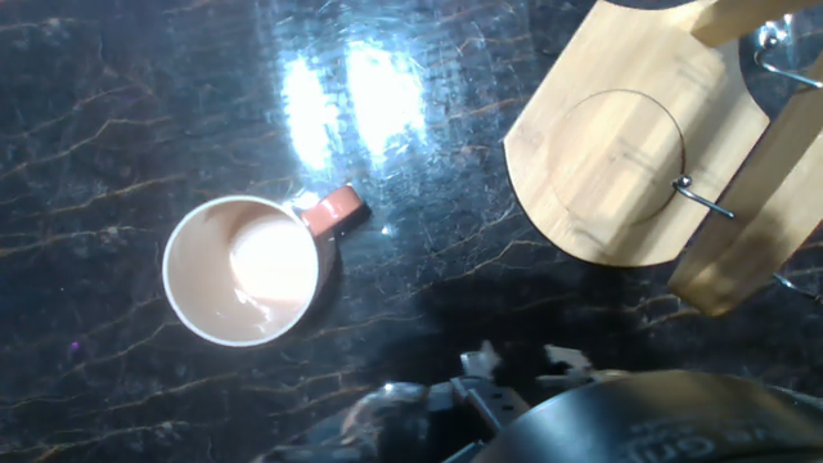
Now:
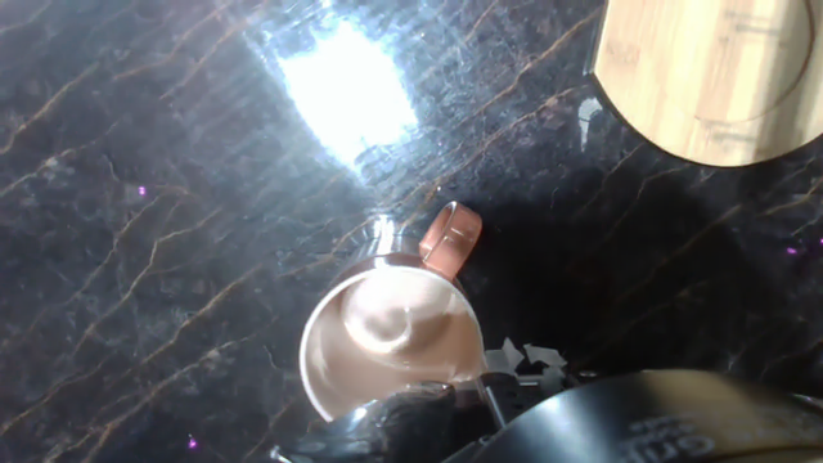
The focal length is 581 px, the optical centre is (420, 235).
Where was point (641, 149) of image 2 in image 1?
[519, 216]
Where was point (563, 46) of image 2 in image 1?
[491, 112]
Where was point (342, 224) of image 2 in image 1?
[264, 172]
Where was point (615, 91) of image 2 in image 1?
[513, 161]
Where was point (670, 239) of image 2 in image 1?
[514, 296]
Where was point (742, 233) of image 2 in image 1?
[571, 315]
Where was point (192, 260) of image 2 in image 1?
[129, 147]
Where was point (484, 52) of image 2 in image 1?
[430, 89]
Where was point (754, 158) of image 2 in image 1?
[597, 259]
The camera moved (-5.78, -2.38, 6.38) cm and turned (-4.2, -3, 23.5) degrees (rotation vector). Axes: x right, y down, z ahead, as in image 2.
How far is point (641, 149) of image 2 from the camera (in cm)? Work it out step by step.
In image 1: (519, 216)
Lens distortion: small
Without the rotation = (519, 216) rotated by (4.2, 3, -23.5) degrees = (526, 129)
Parallax in x = 526 - 641 = -115 px
Pixels from centre = 526 - 420 = 106 px
Depth = (focal length * move right - pixels from centre * move ahead) / parallax = (581 * (-5.78) - 106 * 6.38) / (-115) = (-3358.18 - 676.28) / (-115) = -4034.46 / (-115) = 35.1 cm
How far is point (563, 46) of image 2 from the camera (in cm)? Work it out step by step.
In image 1: (491, 112)
Lens distortion: small
Without the rotation = (491, 112) rotated by (4.2, 3, -23.5) degrees = (458, 42)
Parallax in x = 458 - 563 = -105 px
Pixels from centre = 458 - 420 = 38 px
Depth = (focal length * move right - pixels from centre * move ahead) / parallax = (581 * (-5.78) - 38 * 6.38) / (-105) = (-3358.18 - 242.44) / (-105) = -3600.62 / (-105) = 34.3 cm
